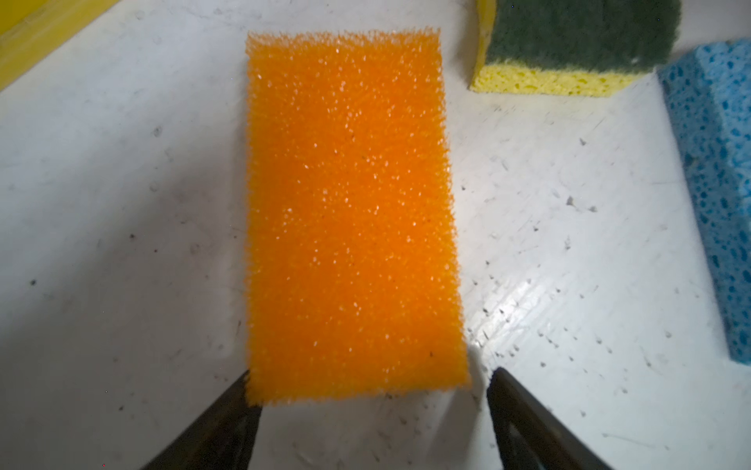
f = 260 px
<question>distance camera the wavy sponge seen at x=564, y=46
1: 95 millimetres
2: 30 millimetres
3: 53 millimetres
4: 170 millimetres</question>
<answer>1</answer>
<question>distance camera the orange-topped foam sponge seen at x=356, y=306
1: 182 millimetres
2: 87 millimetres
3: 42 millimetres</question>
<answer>2</answer>
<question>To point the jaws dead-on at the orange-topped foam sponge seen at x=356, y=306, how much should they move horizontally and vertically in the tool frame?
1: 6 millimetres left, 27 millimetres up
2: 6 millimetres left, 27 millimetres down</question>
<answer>1</answer>
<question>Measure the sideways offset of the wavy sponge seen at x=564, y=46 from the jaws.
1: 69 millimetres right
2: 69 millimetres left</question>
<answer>1</answer>
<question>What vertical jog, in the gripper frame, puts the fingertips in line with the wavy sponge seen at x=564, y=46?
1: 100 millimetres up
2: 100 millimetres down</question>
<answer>1</answer>
